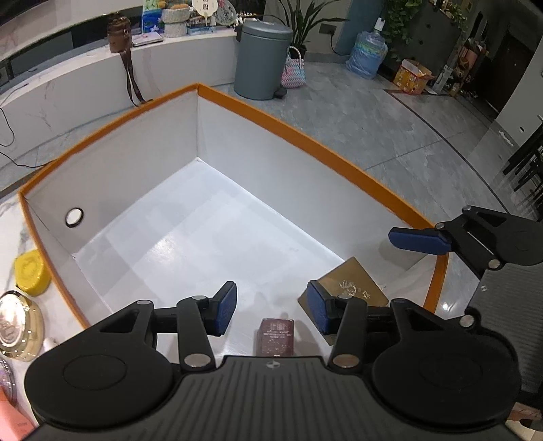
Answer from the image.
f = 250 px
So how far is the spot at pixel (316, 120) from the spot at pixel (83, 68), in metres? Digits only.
1.139
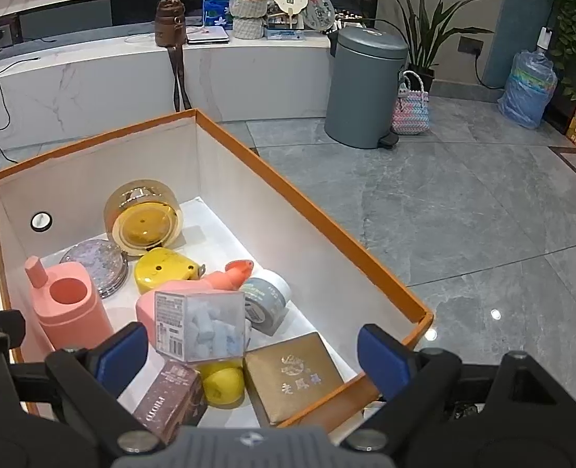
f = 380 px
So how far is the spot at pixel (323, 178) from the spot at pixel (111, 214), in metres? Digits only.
0.931
